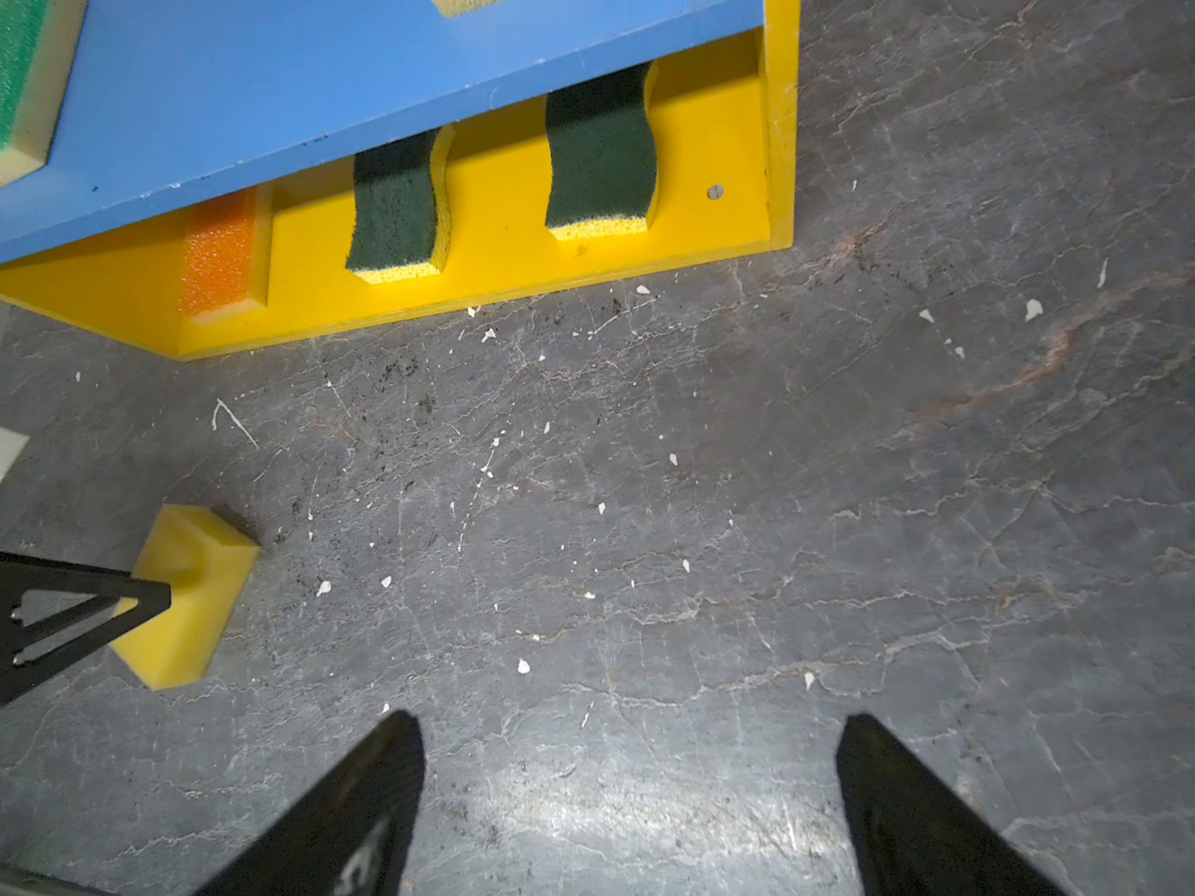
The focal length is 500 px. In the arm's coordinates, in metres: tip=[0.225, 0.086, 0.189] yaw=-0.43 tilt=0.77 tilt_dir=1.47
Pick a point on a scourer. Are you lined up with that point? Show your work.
Scourer: at (597, 122)
Where the gripper would land if lowered vertically: (729, 638)
Gap right in the image ~ -0.063 m
Gap up in the image ~ 0.286 m
Image right, in the arm's axes = (cos(yaw), sin(yaw)) = (cos(-0.43), sin(-0.43)) = (0.909, -0.417)
Image up, in the arm's axes = (-sin(yaw), cos(yaw)) = (0.417, 0.909)
Move = gap right * image right + gap up * image up = -0.063 * (0.909, -0.417) + 0.286 * (0.417, 0.909) = (0.062, 0.286) m
Goal = tip + move = (0.225, 0.086) + (0.062, 0.286) = (0.287, 0.372) m
Distance to move = sqrt(0.062**2 + 0.286**2) = 0.293 m
Lined up (within 0.02 m)? 0.293 >= 0.02, so no
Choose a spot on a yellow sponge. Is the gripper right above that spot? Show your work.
Yellow sponge: at (198, 555)
Where the gripper would land if lowered vertically: (729, 638)
Gap right in the image ~ -0.360 m
Gap up in the image ~ 0.045 m
Image right, in the arm's axes = (cos(yaw), sin(yaw)) = (cos(-0.43), sin(-0.43)) = (0.909, -0.417)
Image up, in the arm's axes = (-sin(yaw), cos(yaw)) = (0.417, 0.909)
Move = gap right * image right + gap up * image up = -0.360 * (0.909, -0.417) + 0.045 * (0.417, 0.909) = (-0.308, 0.191) m
Goal = tip + move = (0.225, 0.086) + (-0.308, 0.191) = (-0.083, 0.277) m
Distance to move = sqrt((-0.308)**2 + 0.191**2) = 0.362 m
Lined up (within 0.02 m)? 0.362 >= 0.02, so no
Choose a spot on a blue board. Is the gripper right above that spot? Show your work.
Blue board: at (218, 95)
Where the gripper would land if lowered vertically: (729, 638)
Gap right in the image ~ -0.220 m
Gap up in the image ~ 0.245 m
Image right, in the arm's axes = (cos(yaw), sin(yaw)) = (cos(-0.43), sin(-0.43)) = (0.909, -0.417)
Image up, in the arm's axes = (-sin(yaw), cos(yaw)) = (0.417, 0.909)
Move = gap right * image right + gap up * image up = -0.220 * (0.909, -0.417) + 0.245 * (0.417, 0.909) = (-0.098, 0.314) m
Goal = tip + move = (0.225, 0.086) + (-0.098, 0.314) = (0.127, 0.400) m
Distance to move = sqrt((-0.098)**2 + 0.314**2) = 0.329 m
Lined up (within 0.02 m)? 0.329 >= 0.02, so no
